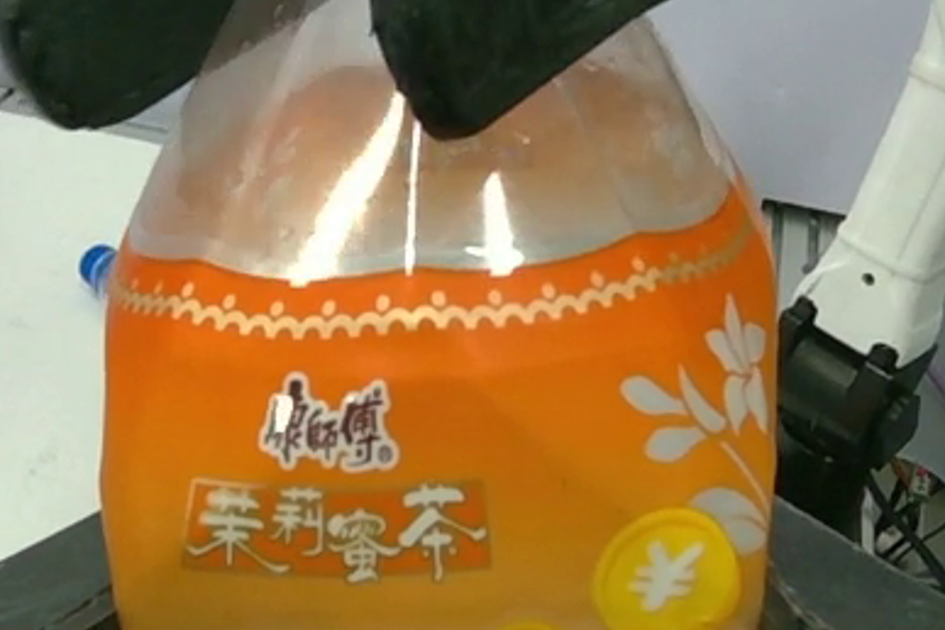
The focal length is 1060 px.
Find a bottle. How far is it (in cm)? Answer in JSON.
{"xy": [438, 389], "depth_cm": 7.8}
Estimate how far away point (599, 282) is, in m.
0.082
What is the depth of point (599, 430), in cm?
7.9
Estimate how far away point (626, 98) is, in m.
0.091
